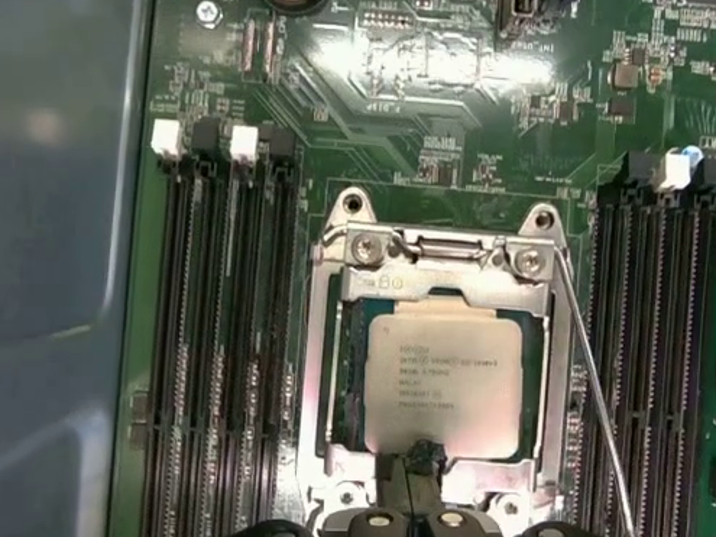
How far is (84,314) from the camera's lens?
0.148 m

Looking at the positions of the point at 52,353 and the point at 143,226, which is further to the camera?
the point at 143,226

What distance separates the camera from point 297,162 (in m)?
0.167

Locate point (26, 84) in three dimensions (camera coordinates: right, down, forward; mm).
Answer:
(-67, -37, 114)

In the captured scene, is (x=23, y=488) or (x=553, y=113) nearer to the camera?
(x=23, y=488)

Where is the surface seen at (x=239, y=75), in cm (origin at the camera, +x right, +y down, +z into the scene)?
(-3.5, -5.6, 16.6)

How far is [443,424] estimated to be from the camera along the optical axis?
159mm

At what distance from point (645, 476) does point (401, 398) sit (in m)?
0.076

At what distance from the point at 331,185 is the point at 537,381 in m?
0.082

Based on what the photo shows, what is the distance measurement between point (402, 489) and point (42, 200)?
10.4 centimetres

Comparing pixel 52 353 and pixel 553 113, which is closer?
pixel 52 353

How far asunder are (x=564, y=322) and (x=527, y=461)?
0.041 meters

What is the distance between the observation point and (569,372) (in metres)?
0.166

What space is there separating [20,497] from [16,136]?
0.080 m

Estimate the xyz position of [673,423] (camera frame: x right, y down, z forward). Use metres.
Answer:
(0.091, 0.045, 0.164)

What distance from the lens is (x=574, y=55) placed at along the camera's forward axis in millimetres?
166

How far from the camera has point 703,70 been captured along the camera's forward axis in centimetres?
16.6

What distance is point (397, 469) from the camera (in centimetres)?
14.6

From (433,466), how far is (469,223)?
2.68 inches

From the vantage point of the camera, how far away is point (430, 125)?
16.7 centimetres

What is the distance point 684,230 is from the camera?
0.162 metres
